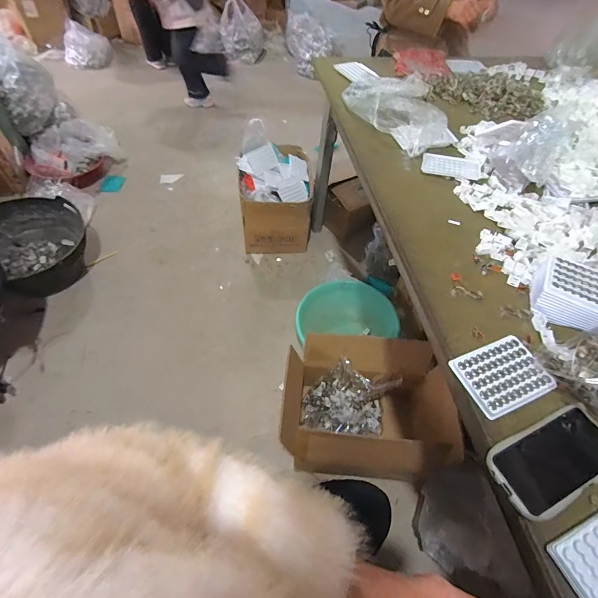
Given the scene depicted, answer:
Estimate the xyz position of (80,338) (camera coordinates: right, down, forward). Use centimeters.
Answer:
(-80.4, 14.6, 130.5)

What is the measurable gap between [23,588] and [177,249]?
158.2 cm

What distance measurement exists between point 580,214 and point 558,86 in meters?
0.695

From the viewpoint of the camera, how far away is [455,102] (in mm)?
1058

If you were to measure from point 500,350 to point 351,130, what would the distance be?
2.278 feet

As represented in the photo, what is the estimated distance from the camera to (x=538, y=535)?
15.90 inches

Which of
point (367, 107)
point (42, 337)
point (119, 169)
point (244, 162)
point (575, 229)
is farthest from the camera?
point (119, 169)

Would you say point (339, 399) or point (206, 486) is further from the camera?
point (339, 399)

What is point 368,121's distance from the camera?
0.895 meters

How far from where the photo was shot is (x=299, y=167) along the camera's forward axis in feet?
5.056

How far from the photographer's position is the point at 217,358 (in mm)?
1288

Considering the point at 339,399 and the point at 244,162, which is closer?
the point at 339,399

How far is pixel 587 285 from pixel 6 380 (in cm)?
158.5

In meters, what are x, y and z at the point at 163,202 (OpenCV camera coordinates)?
(-0.683, -0.485, 1.789)

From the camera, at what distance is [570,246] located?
0.672 meters

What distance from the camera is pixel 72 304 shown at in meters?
1.371

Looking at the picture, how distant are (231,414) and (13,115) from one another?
1768mm

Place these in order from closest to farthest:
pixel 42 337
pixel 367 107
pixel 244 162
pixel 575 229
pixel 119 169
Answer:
1. pixel 575 229
2. pixel 367 107
3. pixel 42 337
4. pixel 244 162
5. pixel 119 169

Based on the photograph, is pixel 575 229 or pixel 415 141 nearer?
pixel 575 229

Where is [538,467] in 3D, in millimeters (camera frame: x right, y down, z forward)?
(373, 261, 552)

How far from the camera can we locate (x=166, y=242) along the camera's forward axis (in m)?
1.625

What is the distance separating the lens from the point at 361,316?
1.401 m

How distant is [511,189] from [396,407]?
753mm
